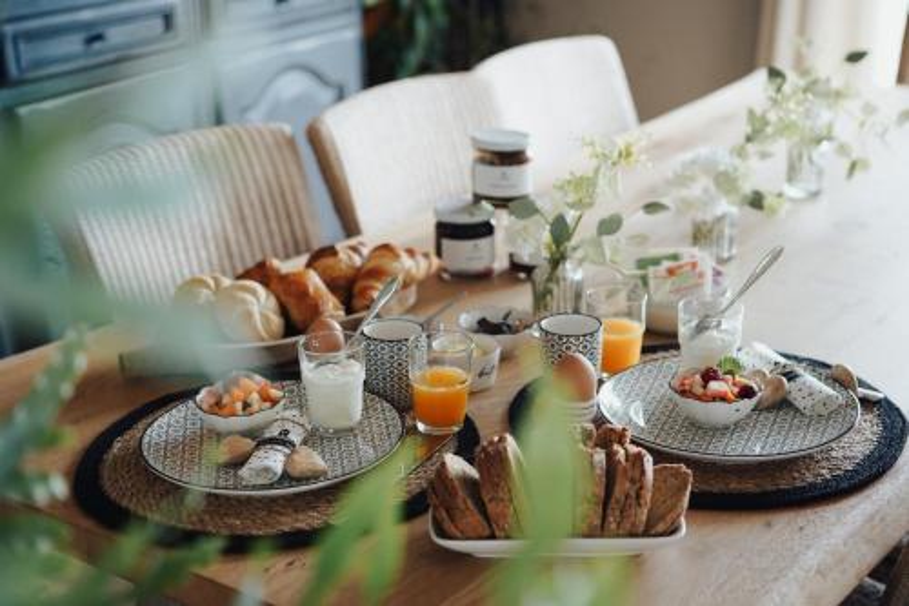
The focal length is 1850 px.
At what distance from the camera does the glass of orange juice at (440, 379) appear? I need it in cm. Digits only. 185.6
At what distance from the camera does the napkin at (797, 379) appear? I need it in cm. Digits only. 191.2
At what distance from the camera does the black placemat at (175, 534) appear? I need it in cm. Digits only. 165.5
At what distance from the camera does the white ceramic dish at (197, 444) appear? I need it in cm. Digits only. 181.8
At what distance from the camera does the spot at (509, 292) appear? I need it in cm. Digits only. 228.5
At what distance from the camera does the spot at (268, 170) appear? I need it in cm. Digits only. 264.0
